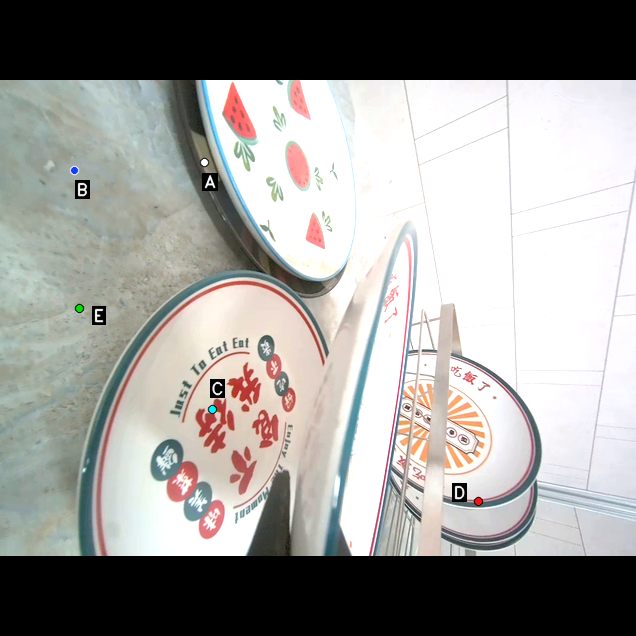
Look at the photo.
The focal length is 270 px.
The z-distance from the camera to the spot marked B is 0.117 metres.
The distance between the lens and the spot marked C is 0.152 metres.
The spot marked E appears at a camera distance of 0.112 metres.
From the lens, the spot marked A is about 0.149 metres away.
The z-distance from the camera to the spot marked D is 0.255 metres.
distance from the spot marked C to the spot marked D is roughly 0.260 metres
